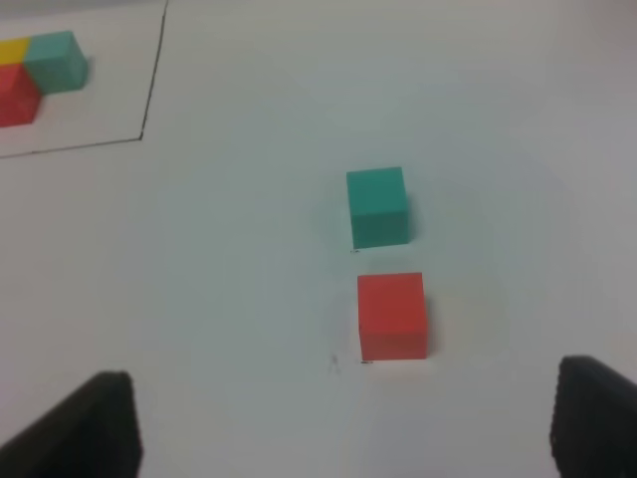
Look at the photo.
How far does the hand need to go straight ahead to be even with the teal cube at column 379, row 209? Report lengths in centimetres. 27.1 centimetres
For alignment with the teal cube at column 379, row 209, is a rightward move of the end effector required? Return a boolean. True
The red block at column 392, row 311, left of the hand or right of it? Right
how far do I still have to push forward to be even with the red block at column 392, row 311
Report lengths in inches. 8.0 inches
